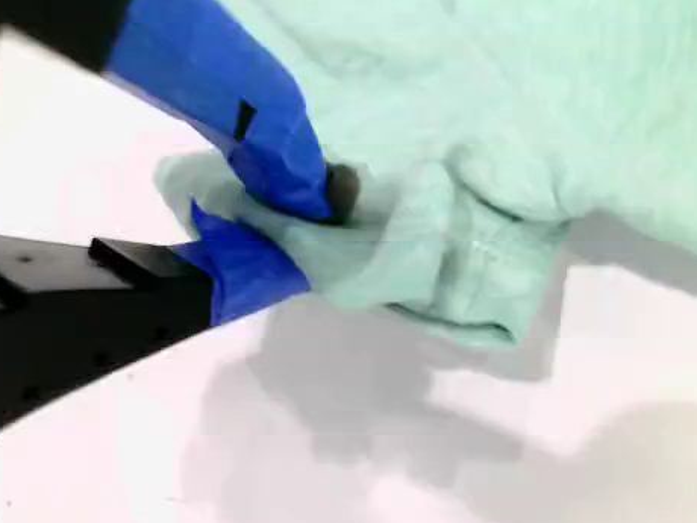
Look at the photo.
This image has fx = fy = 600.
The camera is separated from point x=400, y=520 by 0.13m.
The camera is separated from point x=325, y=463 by 0.14m.
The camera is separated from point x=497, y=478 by 0.12m.
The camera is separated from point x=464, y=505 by 0.12m.
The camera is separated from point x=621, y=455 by 0.10m.
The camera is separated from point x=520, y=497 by 0.11m.
